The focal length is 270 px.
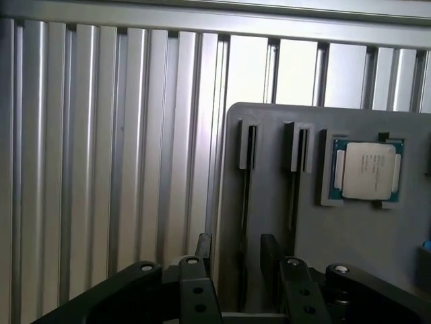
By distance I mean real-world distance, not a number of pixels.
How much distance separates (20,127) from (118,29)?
0.11 meters

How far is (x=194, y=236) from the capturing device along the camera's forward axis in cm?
21.8

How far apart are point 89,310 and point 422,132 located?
0.25 meters

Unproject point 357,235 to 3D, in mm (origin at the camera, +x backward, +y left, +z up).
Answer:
(-211, -114, -56)

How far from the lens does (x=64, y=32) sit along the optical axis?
0.21m

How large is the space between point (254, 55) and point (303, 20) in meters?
0.05

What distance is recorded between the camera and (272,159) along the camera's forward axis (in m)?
0.21

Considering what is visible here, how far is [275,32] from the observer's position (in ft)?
0.68

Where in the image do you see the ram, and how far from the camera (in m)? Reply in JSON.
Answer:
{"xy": [247, 193], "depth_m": 0.209}

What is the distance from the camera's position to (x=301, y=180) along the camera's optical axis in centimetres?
20.5

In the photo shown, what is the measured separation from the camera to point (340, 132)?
0.636ft

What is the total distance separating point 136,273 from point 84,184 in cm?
14.4

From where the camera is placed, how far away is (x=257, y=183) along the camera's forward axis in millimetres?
207

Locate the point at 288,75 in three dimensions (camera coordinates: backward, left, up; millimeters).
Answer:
(-210, -59, 71)

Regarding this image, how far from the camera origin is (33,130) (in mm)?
212
